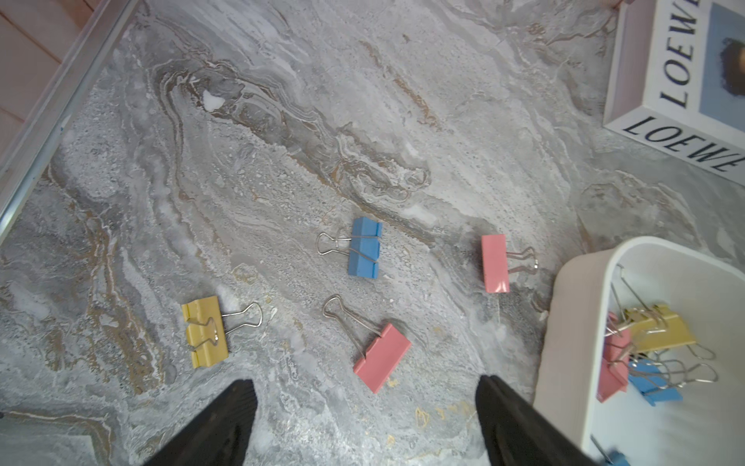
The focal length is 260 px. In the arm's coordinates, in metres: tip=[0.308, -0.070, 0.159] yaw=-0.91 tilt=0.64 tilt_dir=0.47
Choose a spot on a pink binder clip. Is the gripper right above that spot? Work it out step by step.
Pink binder clip: at (378, 361)
Spot straight below the gripper: (344, 324)
Error right in the picture ≈ 0.029 m
Error up in the picture ≈ -0.028 m
Picture right, in the arm's axes = (cos(yaw), sin(yaw)) = (cos(-0.91), sin(-0.91)) = (0.614, -0.790)
Picture up, in the arm's axes = (-sin(yaw), cos(yaw)) = (0.790, 0.614)
Move = error right × picture right + error up × picture up = 0.029 × (0.614, -0.790) + (-0.028) × (0.790, 0.614) = (-0.004, -0.040) m
Target = tip + move = (0.308, -0.070) + (-0.004, -0.040) = (0.304, -0.110) m
Distance to move = √((-0.004)² + (-0.040)²) = 0.040 m
Lined up (within 0.02 m)? 0.040 ≥ 0.02, so no
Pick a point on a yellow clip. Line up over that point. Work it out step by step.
Yellow clip: at (205, 331)
Spot straight below the gripper: (344, 324)
Error right in the picture ≈ -0.110 m
Error up in the picture ≈ 0.000 m
Picture right, in the arm's axes = (cos(yaw), sin(yaw)) = (cos(-0.91), sin(-0.91)) = (0.614, -0.790)
Picture up, in the arm's axes = (-sin(yaw), cos(yaw)) = (0.790, 0.614)
Move = error right × picture right + error up × picture up = -0.110 × (0.614, -0.790) + 0.000 × (0.790, 0.614) = (-0.068, 0.087) m
Target = tip + move = (0.308, -0.070) + (-0.068, 0.087) = (0.240, 0.017) m
Distance to move = √((-0.068)² + 0.087²) = 0.110 m
Lined up already (within 0.02 m)? 0.110 ≥ 0.02, so no
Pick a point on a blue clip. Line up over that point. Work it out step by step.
Blue clip: at (655, 393)
Spot straight below the gripper: (344, 324)
Error right in the picture ≈ 0.301 m
Error up in the picture ≈ -0.066 m
Picture right, in the arm's axes = (cos(yaw), sin(yaw)) = (cos(-0.91), sin(-0.91)) = (0.614, -0.790)
Picture up, in the arm's axes = (-sin(yaw), cos(yaw)) = (0.790, 0.614)
Move = error right × picture right + error up × picture up = 0.301 × (0.614, -0.790) + (-0.066) × (0.790, 0.614) = (0.133, -0.278) m
Target = tip + move = (0.308, -0.070) + (0.133, -0.278) = (0.441, -0.348) m
Distance to move = √(0.133² + (-0.278)²) = 0.308 m
Lined up already (within 0.02 m)? 0.308 ≥ 0.02, so no
